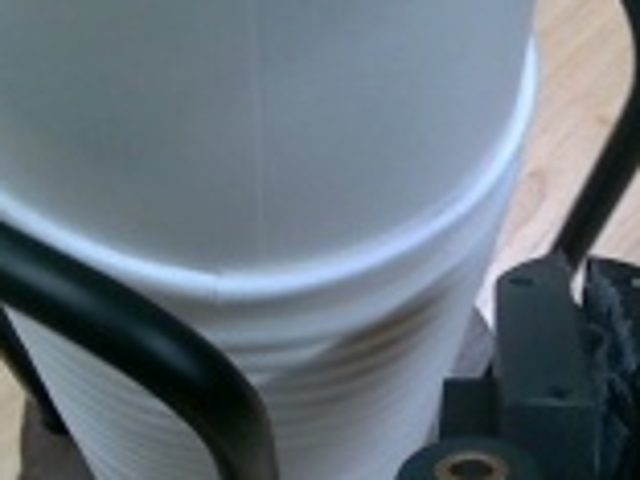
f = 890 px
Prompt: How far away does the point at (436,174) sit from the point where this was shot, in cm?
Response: About 10.2 cm

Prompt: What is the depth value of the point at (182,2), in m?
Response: About 0.076 m

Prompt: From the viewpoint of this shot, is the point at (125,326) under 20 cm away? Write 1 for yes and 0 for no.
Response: 1

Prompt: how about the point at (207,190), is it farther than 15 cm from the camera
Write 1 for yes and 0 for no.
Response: 0

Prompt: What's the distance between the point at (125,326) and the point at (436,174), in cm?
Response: About 3.9 cm

